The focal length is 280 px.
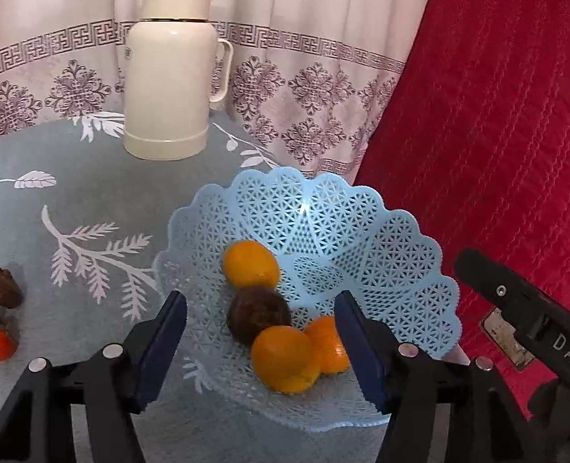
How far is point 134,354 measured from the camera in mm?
68

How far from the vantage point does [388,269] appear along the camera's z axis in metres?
0.235

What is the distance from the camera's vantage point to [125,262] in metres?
0.199

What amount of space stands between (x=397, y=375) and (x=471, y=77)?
1.012 metres

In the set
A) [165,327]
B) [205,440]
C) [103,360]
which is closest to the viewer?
[103,360]

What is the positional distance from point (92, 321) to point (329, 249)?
0.209 meters

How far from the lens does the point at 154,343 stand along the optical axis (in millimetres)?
75

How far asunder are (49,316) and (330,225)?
256mm

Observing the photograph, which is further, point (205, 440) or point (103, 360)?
point (205, 440)

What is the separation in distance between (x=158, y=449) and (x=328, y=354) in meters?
0.117

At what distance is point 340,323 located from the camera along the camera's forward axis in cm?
11.2

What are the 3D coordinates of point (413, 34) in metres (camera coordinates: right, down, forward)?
(0.507, -0.731, 0.771)

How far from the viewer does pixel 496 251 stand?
2.242 feet

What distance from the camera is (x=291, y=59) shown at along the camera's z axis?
0.626 metres

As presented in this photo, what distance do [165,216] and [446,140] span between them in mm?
908

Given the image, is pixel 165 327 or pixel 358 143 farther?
pixel 358 143

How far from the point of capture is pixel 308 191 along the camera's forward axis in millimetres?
261

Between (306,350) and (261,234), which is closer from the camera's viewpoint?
(306,350)

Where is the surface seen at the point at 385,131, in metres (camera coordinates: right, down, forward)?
(0.398, -0.383, 0.983)

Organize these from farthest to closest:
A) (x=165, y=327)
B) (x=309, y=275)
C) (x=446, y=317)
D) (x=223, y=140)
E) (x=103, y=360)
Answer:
(x=223, y=140), (x=309, y=275), (x=446, y=317), (x=165, y=327), (x=103, y=360)

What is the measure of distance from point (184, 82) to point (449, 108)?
0.870m

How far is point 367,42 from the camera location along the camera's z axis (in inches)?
26.58

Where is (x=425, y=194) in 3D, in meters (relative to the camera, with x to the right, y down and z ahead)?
(0.497, -0.125, 0.883)
